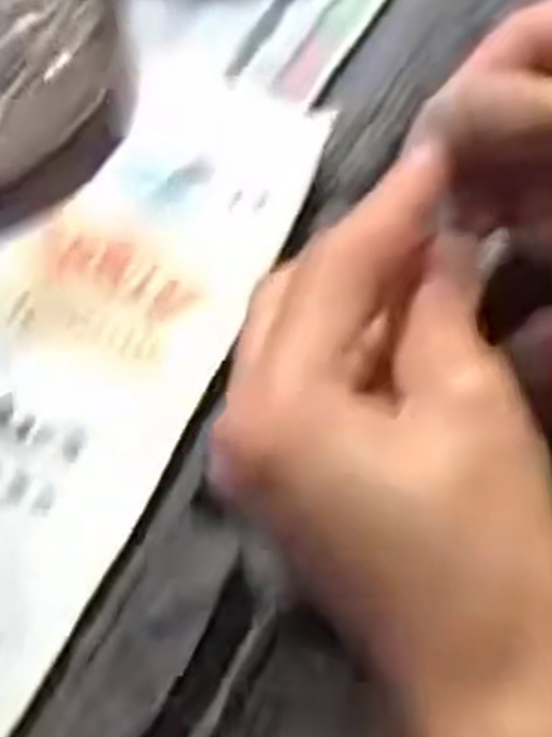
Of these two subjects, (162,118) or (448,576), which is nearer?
(448,576)

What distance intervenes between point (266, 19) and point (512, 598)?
20.7 cm

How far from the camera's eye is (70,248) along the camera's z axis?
33.8cm

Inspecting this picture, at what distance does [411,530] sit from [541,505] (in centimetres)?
2.6

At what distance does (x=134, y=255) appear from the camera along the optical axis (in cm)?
34.0

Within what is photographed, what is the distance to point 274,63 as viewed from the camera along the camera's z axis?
36.5 centimetres

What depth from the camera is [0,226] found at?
0.344m

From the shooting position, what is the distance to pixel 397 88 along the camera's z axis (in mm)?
369

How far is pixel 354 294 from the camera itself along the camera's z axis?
0.861ft

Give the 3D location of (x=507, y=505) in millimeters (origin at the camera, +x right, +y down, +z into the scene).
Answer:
(44, 26, 239)

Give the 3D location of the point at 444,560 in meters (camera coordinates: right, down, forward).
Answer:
(0.032, 0.037, 0.236)

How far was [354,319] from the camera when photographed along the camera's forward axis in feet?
0.857

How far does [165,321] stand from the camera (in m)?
0.331

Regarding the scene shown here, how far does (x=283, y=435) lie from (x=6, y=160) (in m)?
0.146

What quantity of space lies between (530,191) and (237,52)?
0.375 ft

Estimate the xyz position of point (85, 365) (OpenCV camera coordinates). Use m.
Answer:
(-0.052, -0.001, 0.325)

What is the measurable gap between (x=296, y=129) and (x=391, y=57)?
0.145ft

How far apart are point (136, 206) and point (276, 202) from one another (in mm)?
40

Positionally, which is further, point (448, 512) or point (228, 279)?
point (228, 279)

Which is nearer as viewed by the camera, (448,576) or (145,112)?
(448,576)

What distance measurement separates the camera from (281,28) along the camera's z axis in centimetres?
37.0
